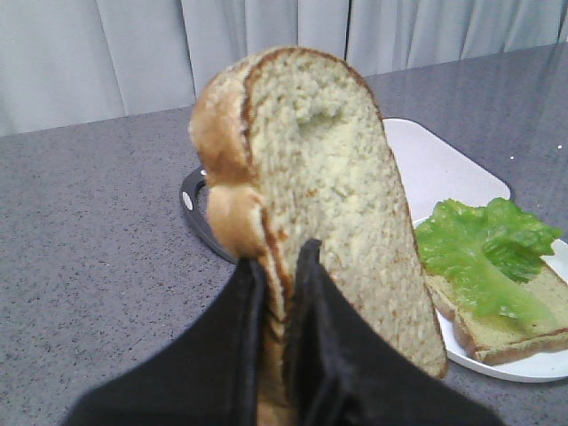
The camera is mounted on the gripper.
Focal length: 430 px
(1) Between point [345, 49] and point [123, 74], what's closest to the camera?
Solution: Point [123, 74]
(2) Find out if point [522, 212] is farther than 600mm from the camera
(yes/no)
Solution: No
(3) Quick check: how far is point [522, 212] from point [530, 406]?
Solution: 167mm
